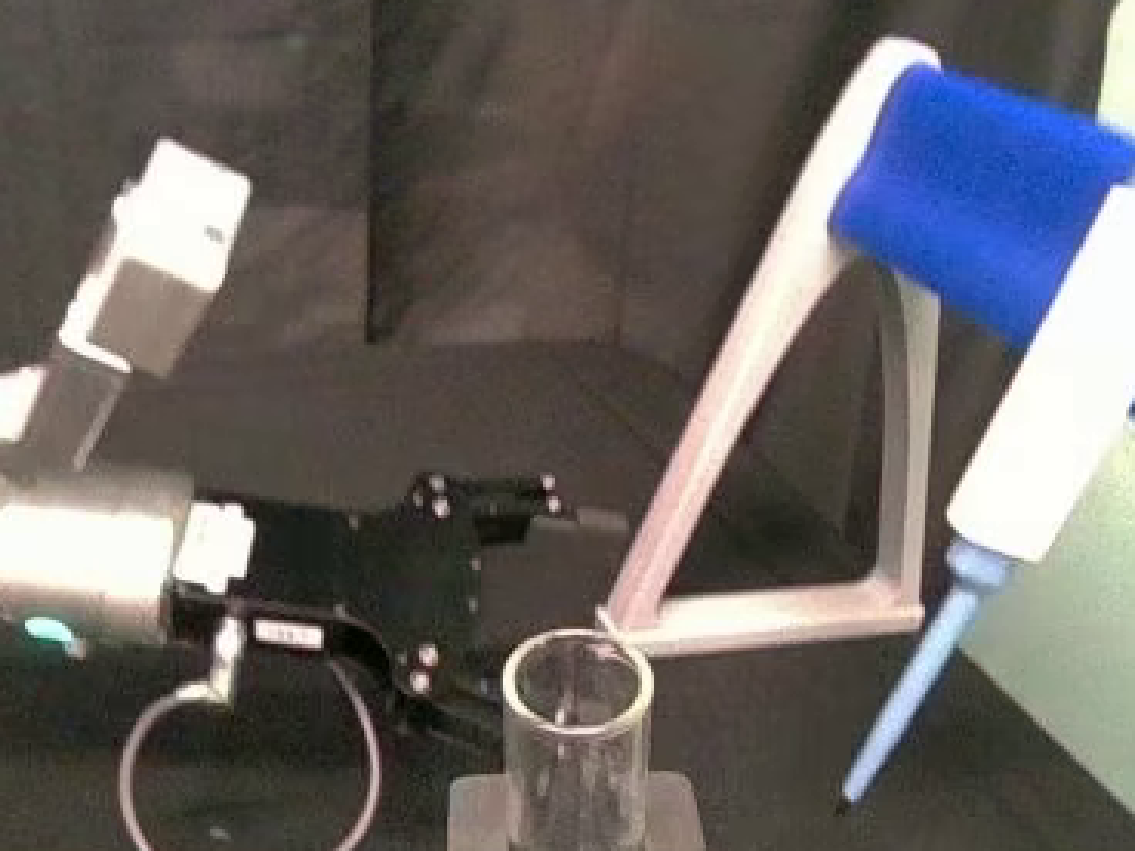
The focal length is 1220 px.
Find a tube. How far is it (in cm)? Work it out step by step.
Position in the image: (575, 682)
Endpoints: (511, 845), (643, 844)
Size in pixels = sqrt((643 - 511)**2 + (845 - 844)**2) = 132 px
True size ~ 1.5 cm
Distance = focal length * true size / size in pixels = 1220 * 1.5 / 132 = 13.9 cm
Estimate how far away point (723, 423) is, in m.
0.51
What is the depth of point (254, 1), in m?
0.71
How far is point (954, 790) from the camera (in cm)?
49.7
